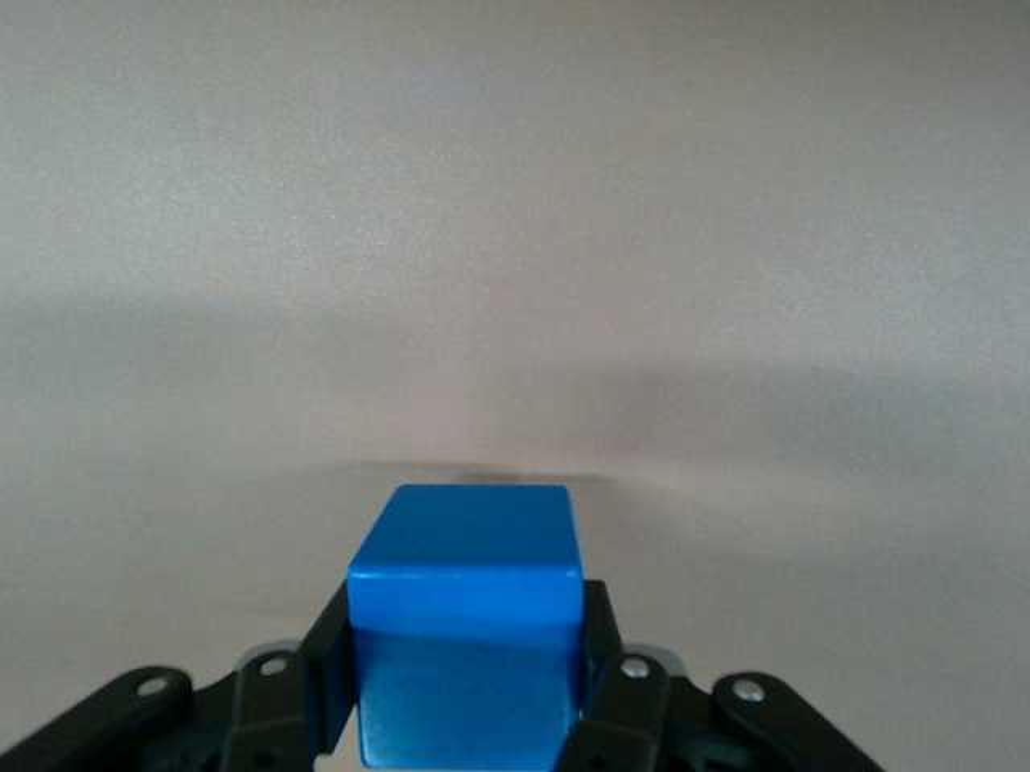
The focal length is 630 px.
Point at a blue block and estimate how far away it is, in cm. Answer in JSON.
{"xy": [467, 571], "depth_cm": 12.9}
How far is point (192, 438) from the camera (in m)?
0.209
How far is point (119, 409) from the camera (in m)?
0.209
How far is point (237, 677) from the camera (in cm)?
11.2
